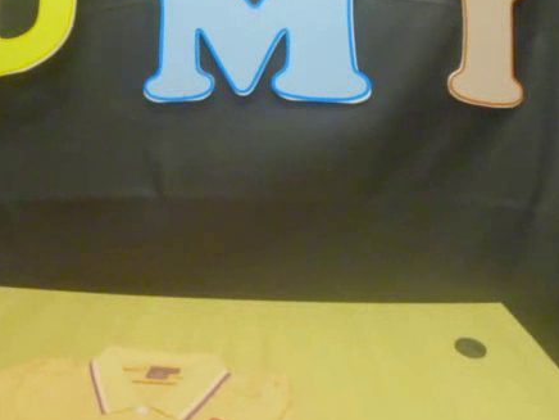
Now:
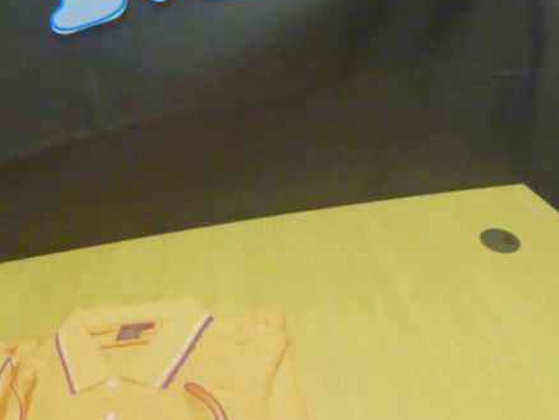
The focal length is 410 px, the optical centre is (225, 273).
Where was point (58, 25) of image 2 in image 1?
[149, 91]
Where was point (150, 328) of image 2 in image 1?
[176, 373]
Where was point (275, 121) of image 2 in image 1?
[308, 220]
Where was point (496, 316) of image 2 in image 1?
[456, 403]
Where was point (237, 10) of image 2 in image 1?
[300, 119]
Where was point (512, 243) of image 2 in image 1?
[480, 351]
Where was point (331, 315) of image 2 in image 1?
[325, 386]
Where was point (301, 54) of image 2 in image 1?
[344, 168]
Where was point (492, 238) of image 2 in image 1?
[465, 345]
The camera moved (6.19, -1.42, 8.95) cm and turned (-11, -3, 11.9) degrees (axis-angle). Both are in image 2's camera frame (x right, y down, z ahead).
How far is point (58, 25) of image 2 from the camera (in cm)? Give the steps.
Match in image 1: (149, 91)
Lens distortion: too large to triangulate
Depth ≈ 41.2 cm
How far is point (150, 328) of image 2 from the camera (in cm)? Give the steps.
Match in image 1: (176, 373)
Lens distortion: too large to triangulate
Depth ≈ 41.0 cm
